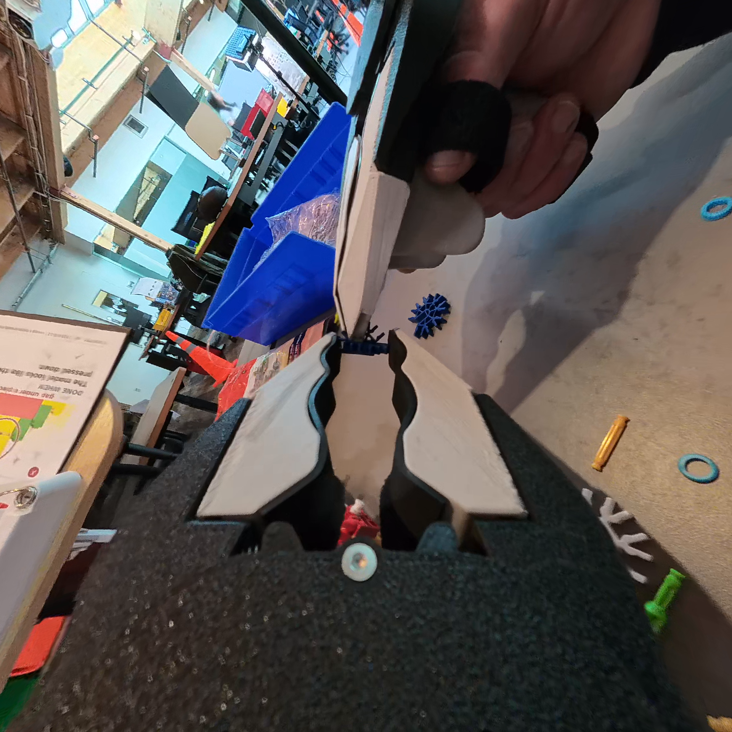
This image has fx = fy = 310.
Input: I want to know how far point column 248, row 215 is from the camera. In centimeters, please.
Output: Approximately 218.5 cm.
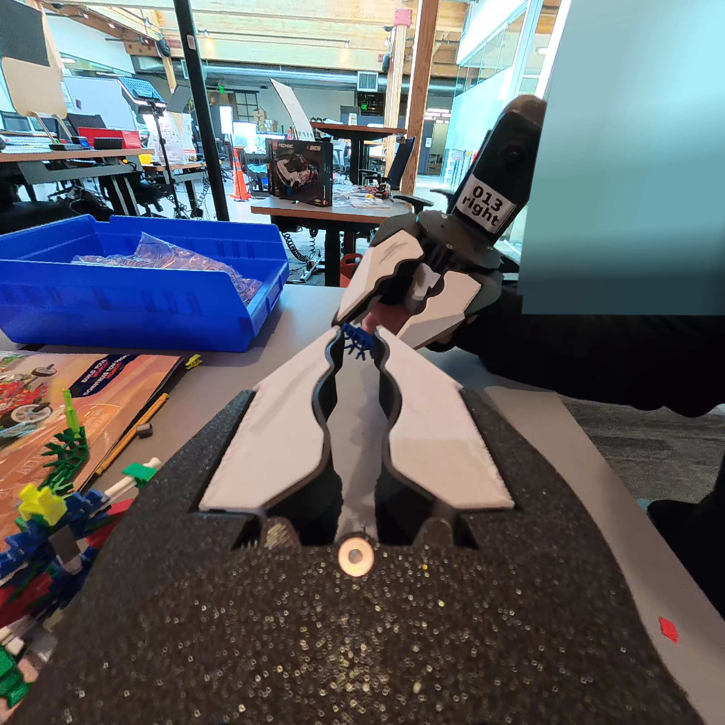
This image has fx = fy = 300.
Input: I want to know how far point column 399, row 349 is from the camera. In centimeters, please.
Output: Approximately 11.4 cm.
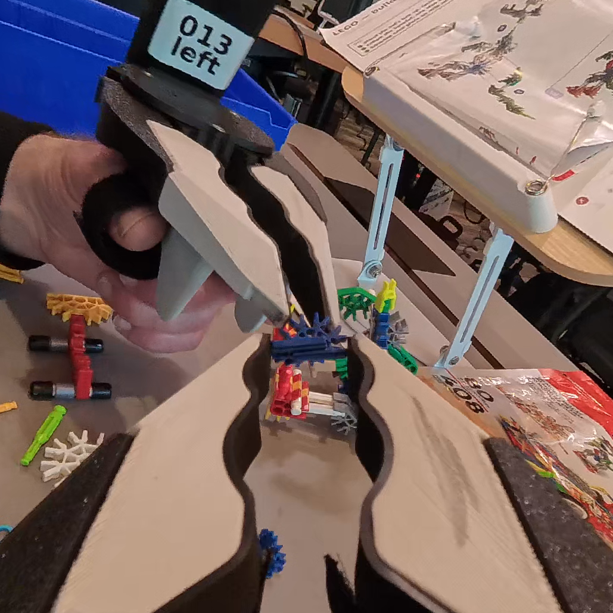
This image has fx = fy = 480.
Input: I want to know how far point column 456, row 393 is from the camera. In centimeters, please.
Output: Approximately 39.8 cm.
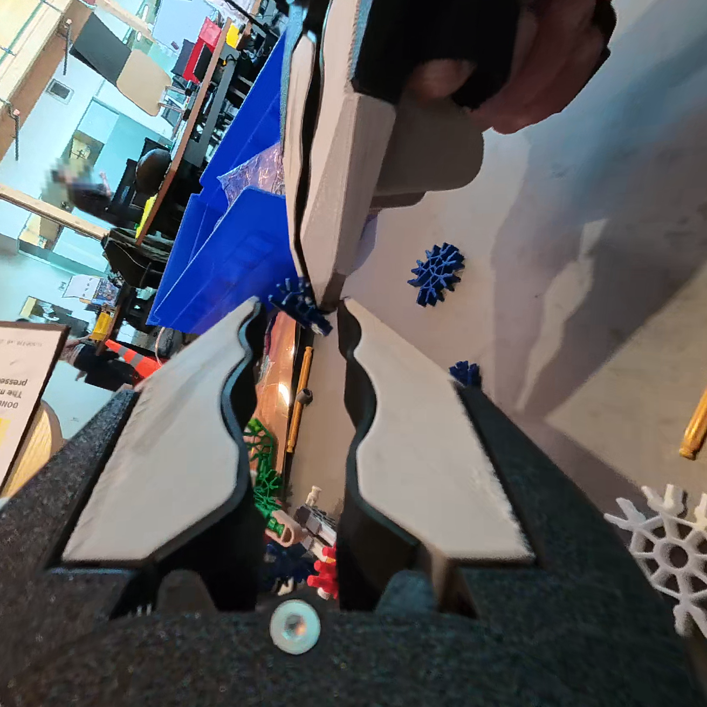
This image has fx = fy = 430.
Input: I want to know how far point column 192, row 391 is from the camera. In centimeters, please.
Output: Approximately 9.0 cm.
